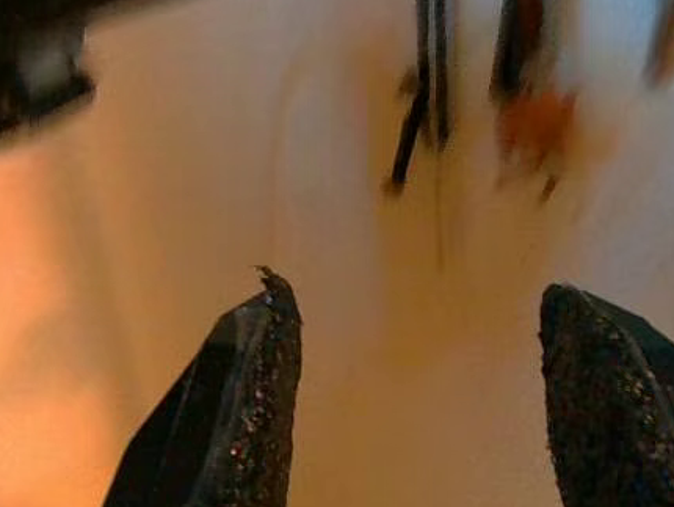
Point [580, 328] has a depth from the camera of 0.09 m.
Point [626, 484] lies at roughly 0.08 m from the camera.
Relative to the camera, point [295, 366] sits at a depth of 0.10 m.
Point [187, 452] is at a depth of 0.07 m.
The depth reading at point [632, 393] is 0.08 m.
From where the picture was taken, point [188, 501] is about 0.07 m away.
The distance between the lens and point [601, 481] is 0.08 m.
